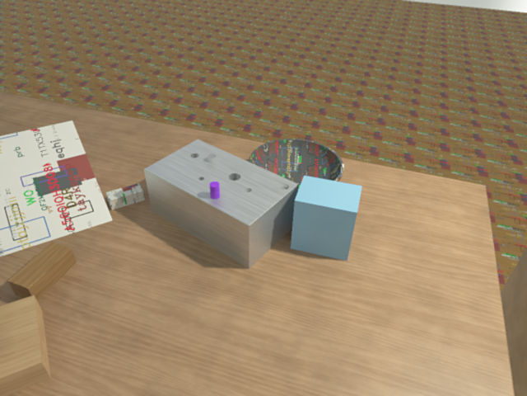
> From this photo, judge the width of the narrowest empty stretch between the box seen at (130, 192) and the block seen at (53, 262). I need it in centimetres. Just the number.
11
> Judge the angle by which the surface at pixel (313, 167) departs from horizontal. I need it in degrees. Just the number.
36
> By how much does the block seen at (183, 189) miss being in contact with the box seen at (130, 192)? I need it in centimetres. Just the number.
3
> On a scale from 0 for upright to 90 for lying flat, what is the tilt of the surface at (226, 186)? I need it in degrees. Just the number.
90
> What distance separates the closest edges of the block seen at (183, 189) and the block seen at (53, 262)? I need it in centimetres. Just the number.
14
